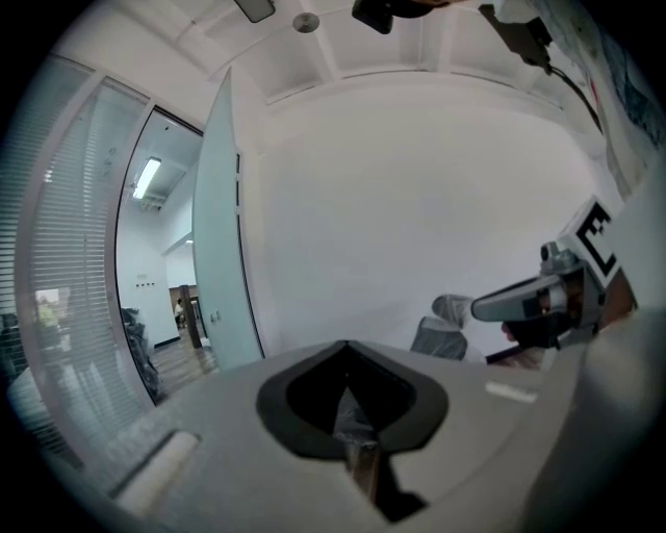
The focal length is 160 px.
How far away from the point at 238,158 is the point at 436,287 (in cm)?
192.1

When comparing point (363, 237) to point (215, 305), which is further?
point (363, 237)

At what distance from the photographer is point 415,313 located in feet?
3.337

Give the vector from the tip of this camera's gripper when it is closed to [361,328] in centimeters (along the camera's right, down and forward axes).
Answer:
(16.7, 43.7, 99.8)

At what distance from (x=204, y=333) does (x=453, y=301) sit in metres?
3.956

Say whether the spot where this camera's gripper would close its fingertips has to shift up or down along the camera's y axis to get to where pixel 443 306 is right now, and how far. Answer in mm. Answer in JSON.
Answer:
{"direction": "down", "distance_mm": 195}

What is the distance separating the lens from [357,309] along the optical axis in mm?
1120

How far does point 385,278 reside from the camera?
1.074m

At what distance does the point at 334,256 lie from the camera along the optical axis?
116.4cm

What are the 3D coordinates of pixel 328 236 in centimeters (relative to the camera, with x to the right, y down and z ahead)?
(-7.4, -19.7, 117.5)

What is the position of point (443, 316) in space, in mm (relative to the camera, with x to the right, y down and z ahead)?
(577, 297, 736)

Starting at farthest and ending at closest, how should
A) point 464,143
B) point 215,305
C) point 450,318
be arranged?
1. point 464,143
2. point 450,318
3. point 215,305

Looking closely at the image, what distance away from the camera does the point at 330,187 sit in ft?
3.852

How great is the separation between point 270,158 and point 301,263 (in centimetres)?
112.3

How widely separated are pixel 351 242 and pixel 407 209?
46.9 centimetres

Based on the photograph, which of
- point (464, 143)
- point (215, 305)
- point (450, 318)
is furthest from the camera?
point (464, 143)

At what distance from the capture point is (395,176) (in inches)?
41.36

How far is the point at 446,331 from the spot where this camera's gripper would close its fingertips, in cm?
79.9

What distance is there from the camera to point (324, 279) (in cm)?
118.2

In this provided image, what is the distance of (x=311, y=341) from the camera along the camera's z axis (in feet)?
3.936

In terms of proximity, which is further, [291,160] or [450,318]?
[291,160]

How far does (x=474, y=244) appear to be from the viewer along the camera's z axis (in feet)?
3.005

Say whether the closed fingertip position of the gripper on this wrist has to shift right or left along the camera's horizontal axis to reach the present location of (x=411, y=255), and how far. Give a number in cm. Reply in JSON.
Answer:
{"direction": "right", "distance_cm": 50.3}

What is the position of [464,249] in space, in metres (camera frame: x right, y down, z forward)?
(0.899, -0.095, 0.936)

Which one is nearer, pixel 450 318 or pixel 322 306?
pixel 450 318

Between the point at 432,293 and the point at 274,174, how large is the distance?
1.669m

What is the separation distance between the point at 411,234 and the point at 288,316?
3.807 ft
